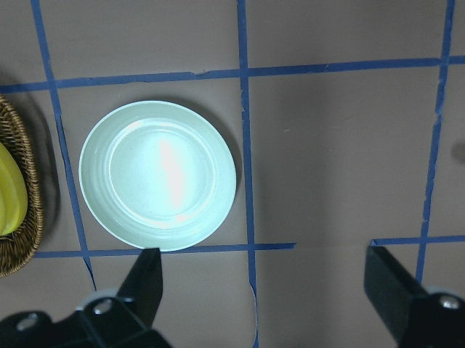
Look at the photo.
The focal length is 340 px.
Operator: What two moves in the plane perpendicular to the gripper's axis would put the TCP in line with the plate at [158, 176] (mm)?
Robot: Left by 122 mm, down by 25 mm
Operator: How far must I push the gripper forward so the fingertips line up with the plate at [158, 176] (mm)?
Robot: About 282 mm
